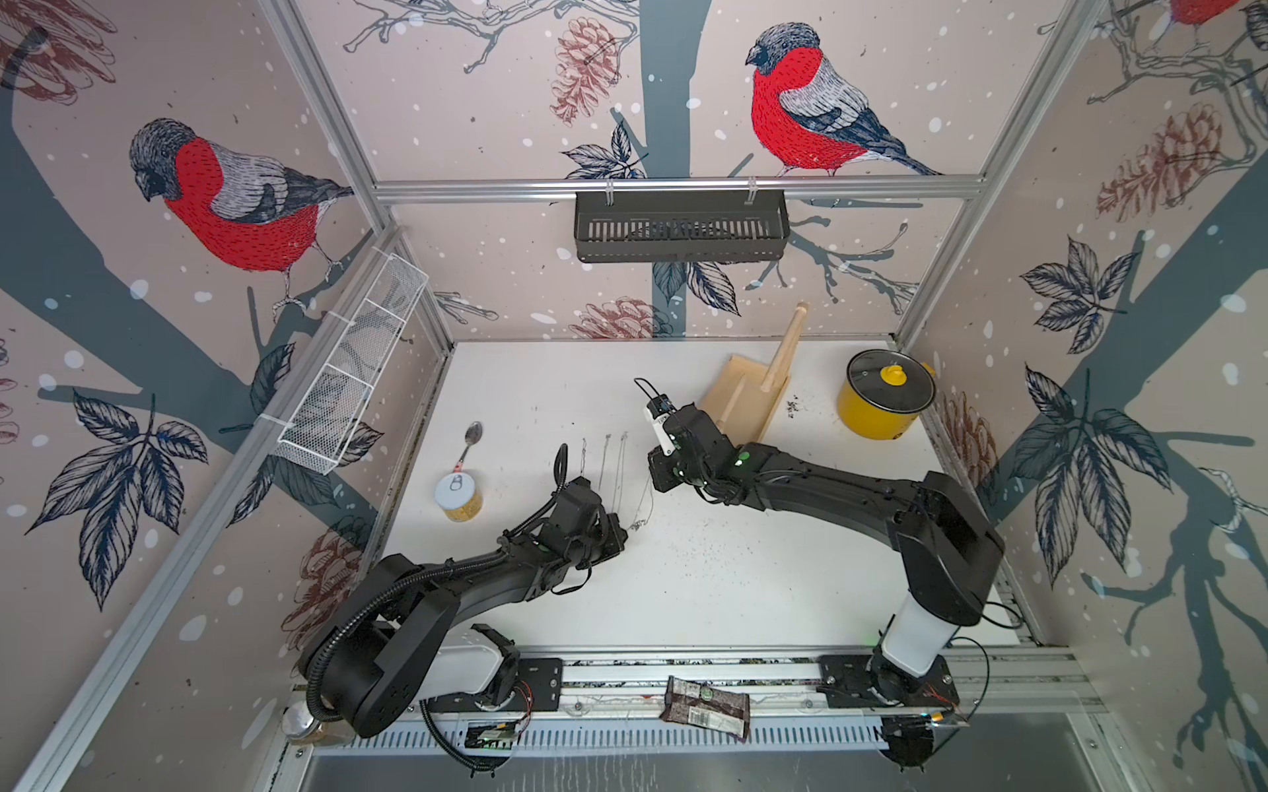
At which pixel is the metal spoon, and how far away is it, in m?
(473, 432), 1.035 m
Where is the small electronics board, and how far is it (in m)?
(500, 736), 0.712 m
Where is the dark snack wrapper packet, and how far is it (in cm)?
(701, 704), 71.5 cm
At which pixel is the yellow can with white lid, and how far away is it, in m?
(456, 494), 0.907 m
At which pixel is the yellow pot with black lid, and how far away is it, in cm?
(884, 391), 97.1 cm
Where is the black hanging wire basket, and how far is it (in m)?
(652, 226), 1.069 m
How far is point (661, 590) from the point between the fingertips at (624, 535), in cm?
11.7
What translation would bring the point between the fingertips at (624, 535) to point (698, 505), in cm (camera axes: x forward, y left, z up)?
4.6, -14.3, 4.3
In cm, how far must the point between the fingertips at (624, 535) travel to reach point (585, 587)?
15.7
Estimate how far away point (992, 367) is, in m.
0.92
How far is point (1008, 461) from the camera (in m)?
0.89
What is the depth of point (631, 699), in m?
0.74
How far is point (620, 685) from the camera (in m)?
0.76
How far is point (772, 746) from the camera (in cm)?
70.3
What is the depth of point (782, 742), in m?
0.70
